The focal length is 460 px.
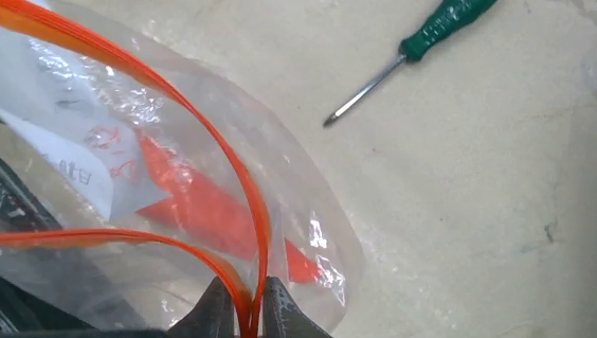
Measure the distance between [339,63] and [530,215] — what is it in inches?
6.86

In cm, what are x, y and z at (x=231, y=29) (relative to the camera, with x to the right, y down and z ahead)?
(-5.0, -10.2, 33.4)

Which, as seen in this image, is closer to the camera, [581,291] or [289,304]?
[289,304]

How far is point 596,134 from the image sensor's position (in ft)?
1.137

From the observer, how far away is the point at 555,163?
1.127 ft

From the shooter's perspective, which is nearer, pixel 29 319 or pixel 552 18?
pixel 29 319

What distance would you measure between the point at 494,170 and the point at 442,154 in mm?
38

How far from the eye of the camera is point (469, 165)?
340 mm

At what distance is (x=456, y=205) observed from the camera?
1.107 feet

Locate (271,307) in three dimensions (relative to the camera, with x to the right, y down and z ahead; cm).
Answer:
(-0.7, 3.4, 11.1)

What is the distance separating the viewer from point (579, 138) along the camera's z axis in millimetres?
346

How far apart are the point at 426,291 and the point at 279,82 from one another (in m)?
0.182

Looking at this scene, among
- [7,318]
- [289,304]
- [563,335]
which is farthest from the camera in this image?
[563,335]

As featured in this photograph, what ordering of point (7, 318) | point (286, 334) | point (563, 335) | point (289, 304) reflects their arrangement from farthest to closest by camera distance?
point (563, 335), point (7, 318), point (289, 304), point (286, 334)

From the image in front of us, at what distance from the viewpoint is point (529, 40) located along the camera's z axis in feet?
1.138

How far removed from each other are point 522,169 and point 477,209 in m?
0.043

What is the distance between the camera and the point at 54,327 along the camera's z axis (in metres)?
0.312

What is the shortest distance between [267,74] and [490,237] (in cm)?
19.7

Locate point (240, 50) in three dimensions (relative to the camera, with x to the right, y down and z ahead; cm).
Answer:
(-4.3, -8.6, 33.4)

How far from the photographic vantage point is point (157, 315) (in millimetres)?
321

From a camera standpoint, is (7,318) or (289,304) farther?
(7,318)

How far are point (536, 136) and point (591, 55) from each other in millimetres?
71

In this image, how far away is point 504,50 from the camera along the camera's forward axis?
0.345m
